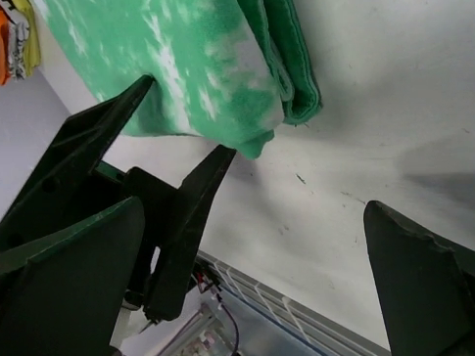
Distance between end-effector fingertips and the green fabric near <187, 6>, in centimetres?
7.7cm
